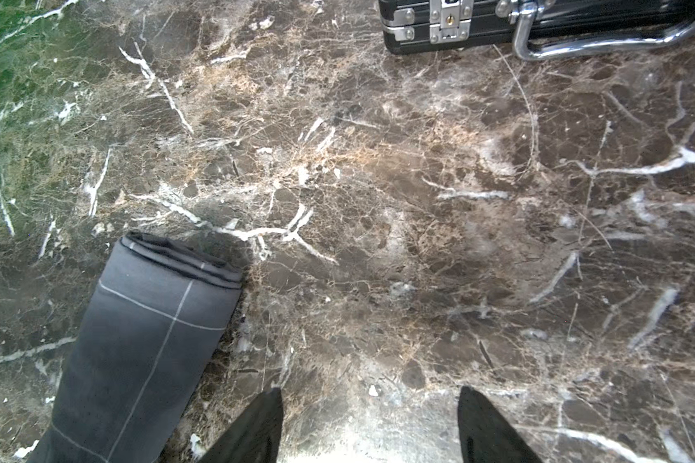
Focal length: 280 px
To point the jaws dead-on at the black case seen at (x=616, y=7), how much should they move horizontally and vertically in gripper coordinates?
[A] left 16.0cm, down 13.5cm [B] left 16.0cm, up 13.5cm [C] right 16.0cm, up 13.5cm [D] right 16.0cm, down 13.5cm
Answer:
[C] right 16.0cm, up 13.5cm
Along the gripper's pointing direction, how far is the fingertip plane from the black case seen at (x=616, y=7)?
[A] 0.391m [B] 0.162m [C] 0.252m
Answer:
[B] 0.162m
